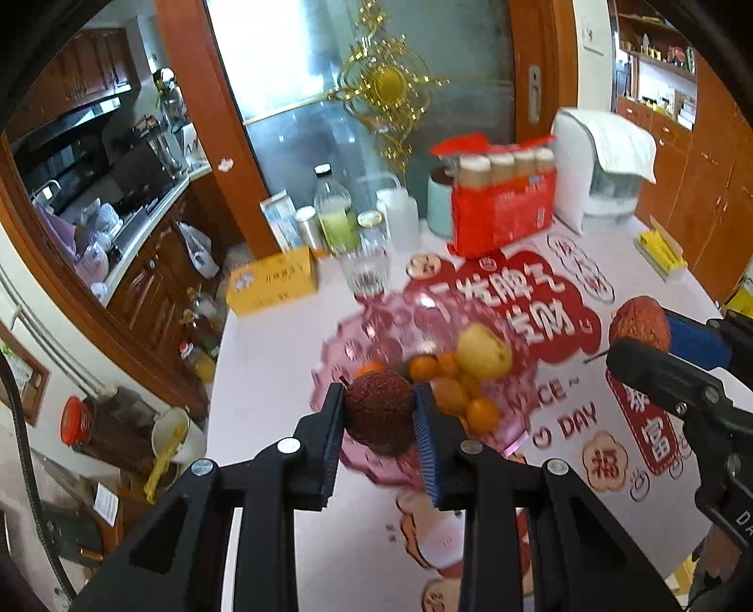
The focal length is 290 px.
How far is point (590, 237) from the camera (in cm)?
54.1
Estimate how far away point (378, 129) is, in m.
0.517
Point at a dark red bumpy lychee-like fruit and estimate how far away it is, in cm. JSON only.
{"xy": [379, 408], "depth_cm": 10.5}
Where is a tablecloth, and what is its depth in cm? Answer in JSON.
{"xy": [264, 377], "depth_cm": 44.9}
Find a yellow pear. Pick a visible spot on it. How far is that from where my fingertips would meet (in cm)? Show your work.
Where the fingertips would meet: pixel (374, 395), depth ≈ 13.1 cm
Yellow pear: pixel (484, 352), depth ≈ 31.2 cm
Ahead = object depth − fingertip depth = 31.2 − 13.1 = 18.1 cm
Right of the fingertips ≈ 12.4 cm
Down from the fingertips ≈ 0.3 cm
Distance = √(ahead² + right² + down²) = √(18.1² + 12.4² + 0.3²) = 21.9 cm
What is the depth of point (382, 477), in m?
0.266
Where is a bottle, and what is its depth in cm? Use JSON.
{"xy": [337, 217], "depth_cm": 52.3}
